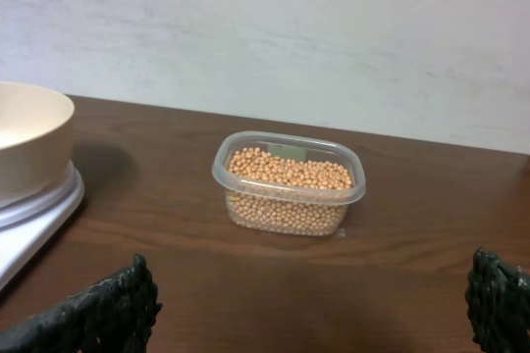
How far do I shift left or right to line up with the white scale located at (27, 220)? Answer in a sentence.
It comes to 24.6 cm to the left.
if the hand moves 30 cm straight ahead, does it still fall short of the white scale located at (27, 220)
No
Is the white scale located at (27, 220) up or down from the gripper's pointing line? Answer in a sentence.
You'd move down.
